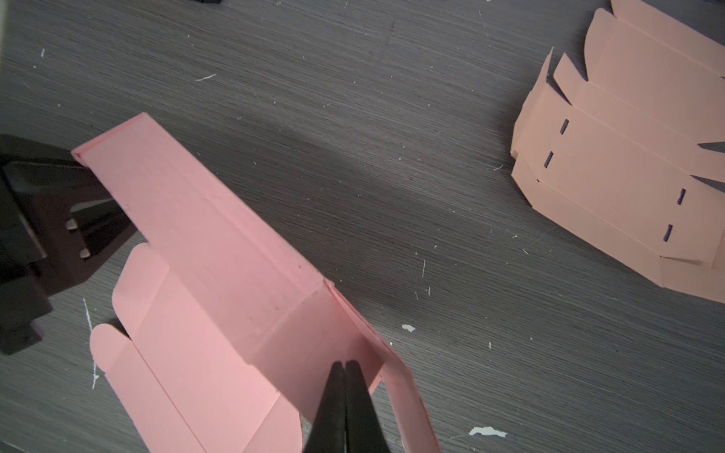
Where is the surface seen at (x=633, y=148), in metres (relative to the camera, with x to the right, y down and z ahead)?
(0.325, -0.085, 0.287)

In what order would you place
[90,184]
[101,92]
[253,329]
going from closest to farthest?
[253,329] < [90,184] < [101,92]

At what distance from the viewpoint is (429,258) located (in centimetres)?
26.2

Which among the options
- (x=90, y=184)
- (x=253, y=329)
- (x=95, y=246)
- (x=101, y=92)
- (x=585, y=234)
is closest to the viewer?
(x=253, y=329)

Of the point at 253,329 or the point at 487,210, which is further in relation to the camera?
the point at 487,210

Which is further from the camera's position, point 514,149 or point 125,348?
point 514,149

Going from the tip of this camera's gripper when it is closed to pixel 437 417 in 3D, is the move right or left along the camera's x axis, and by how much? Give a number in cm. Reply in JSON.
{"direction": "right", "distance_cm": 8.7}

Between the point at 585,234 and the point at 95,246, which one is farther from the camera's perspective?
the point at 585,234

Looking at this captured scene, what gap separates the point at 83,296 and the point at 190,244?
23.4 cm

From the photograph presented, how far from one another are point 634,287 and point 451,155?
0.227 metres

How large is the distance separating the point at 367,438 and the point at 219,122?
306 mm

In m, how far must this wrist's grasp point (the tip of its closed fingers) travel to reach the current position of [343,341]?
0.013

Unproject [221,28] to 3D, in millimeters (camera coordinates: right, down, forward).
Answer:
(-146, -221, 299)

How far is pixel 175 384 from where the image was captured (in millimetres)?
219

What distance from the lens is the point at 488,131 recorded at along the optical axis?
28.7cm

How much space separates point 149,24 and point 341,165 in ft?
0.909

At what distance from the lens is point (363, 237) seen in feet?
0.863

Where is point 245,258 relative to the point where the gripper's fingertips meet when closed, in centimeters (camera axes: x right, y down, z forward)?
(-4.4, -3.8, 1.9)

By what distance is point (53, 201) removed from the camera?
119mm

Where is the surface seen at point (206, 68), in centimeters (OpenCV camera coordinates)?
(-15.9, -17.2, 29.0)

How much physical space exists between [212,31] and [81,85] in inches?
6.05

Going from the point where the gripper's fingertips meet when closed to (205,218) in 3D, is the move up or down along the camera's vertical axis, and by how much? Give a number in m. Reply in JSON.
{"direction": "up", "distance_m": 0.055}

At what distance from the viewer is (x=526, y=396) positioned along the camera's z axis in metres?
0.242

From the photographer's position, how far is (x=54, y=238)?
0.413 feet

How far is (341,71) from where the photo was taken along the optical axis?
0.294 m

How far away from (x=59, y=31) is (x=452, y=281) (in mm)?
513

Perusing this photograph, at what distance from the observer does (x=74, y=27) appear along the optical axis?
0.294 meters
